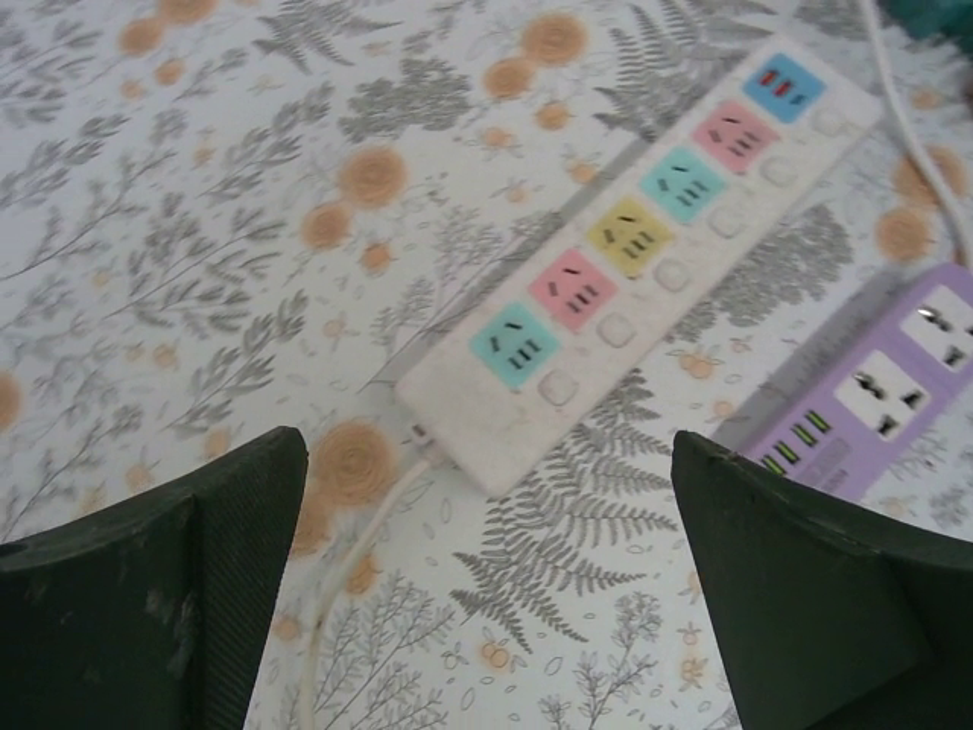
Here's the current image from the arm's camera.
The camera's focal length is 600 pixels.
If I poke the right side of the teal outlet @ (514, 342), as seen in the image, does it move closer to the plug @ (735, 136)?
=> no
Would a robot be mistaken if it reported that the purple power strip @ (839, 437) appears left of the teal outlet in the camera image?
=> yes
If the arm swaps the places of the white power strip @ (575, 318) and the purple power strip @ (839, 437), which way does the purple power strip @ (839, 437) travel in the image, right or left?
=> left
Along the camera's left-right direction, which way would the plug have to move to get farther from the white power strip @ (575, 318): left or right?
=> right
Would a computed width ratio of the white power strip @ (575, 318) over the teal outlet below one be a mistake?
=> yes
